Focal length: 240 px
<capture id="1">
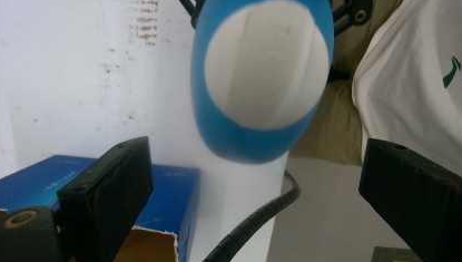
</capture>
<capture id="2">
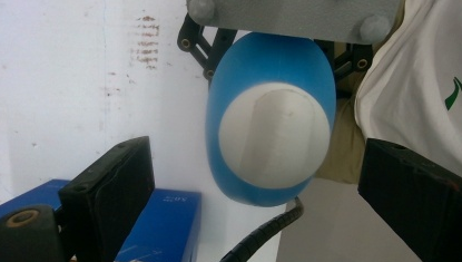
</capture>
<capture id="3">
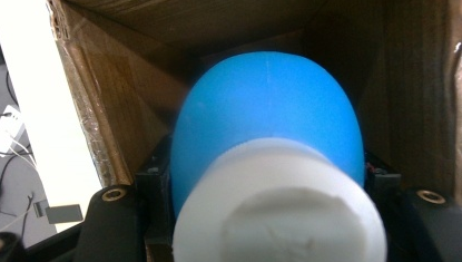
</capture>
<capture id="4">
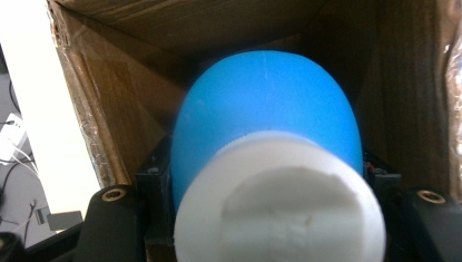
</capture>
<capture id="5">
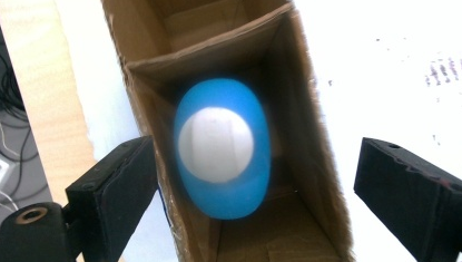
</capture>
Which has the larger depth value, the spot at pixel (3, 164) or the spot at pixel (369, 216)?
the spot at pixel (3, 164)
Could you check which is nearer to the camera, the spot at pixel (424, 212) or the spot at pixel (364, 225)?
the spot at pixel (424, 212)
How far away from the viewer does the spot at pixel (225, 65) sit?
Estimated at 20.1 cm.
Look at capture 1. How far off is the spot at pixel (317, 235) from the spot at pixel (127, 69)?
Just about 116.5 cm.
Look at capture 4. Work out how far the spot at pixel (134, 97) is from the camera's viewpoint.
About 9.4 cm.
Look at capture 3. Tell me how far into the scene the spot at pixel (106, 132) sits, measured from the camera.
It's 7.2 cm away.
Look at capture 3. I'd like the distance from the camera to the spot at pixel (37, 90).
Close to 26.4 cm.
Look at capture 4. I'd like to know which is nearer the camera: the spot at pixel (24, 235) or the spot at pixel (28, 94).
Pretty sure it's the spot at pixel (28, 94).
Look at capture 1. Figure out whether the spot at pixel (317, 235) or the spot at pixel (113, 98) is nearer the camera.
the spot at pixel (113, 98)
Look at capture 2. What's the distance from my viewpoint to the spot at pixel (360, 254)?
Roughly 113.2 cm from the viewpoint.
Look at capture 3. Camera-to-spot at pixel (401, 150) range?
About 7.5 cm.
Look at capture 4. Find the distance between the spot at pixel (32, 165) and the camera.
Roughly 102.3 cm from the viewpoint.
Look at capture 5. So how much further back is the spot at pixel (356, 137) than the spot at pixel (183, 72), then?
12.0 cm more distance.
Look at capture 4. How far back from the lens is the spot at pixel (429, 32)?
About 6.0 cm.
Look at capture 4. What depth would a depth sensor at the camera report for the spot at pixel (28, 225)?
It's about 107.9 cm away.
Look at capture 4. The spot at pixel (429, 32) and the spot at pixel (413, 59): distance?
Just about 0.8 cm.
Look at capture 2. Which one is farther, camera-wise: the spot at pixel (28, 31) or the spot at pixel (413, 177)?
Farther: the spot at pixel (28, 31)
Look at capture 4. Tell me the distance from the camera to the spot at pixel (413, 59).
The depth is 6.7 cm.
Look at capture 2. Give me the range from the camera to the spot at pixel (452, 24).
Looks like 36.2 cm.
